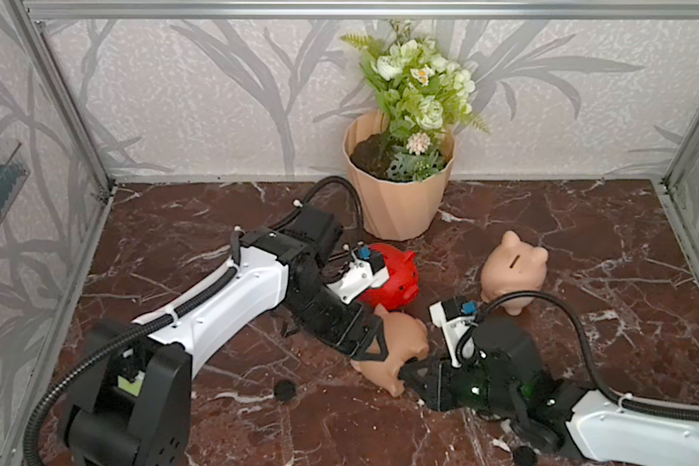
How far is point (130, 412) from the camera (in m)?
0.48
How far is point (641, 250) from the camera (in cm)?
112.5
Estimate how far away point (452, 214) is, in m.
1.18
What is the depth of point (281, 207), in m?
1.19
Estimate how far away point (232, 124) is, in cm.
116.6
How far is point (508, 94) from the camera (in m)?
1.12
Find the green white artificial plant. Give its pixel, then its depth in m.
(420, 111), 0.940 m
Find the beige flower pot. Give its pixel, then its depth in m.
(401, 182), 0.980 m
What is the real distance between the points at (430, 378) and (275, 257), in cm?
28.3
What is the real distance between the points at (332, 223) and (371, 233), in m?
0.35
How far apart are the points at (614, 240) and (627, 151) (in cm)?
21.0
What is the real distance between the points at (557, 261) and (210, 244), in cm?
65.0
